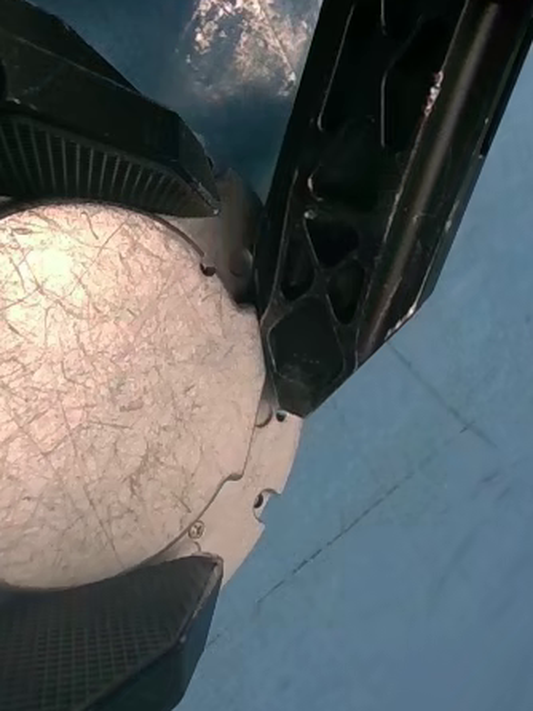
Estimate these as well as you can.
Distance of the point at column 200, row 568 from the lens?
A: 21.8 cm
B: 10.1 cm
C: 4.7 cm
B
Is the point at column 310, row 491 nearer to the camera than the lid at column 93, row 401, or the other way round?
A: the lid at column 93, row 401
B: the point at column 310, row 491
A
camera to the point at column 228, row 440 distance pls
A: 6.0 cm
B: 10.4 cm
B
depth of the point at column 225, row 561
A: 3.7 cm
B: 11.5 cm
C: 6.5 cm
B
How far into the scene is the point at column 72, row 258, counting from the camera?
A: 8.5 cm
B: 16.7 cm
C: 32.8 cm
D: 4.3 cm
A
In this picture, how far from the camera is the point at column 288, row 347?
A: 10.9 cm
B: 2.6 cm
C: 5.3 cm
A
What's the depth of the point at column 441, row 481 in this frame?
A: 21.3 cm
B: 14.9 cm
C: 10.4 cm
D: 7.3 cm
A
